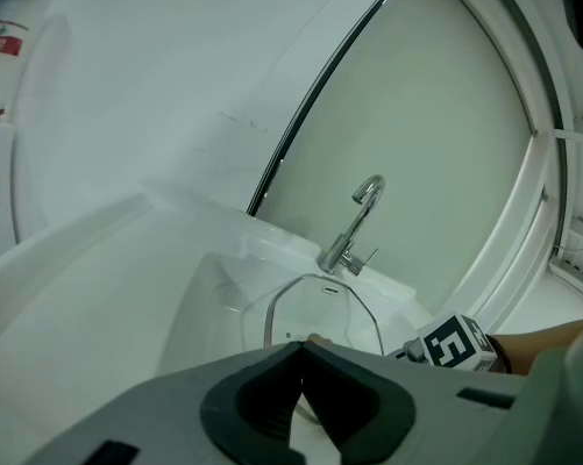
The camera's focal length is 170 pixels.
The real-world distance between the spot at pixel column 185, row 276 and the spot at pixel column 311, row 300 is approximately 29.0cm.
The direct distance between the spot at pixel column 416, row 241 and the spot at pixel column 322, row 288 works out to 64.3cm.
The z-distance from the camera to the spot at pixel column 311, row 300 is 40.7cm.
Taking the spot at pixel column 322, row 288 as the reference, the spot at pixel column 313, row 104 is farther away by 9.8cm.
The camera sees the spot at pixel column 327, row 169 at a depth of 58.1cm.
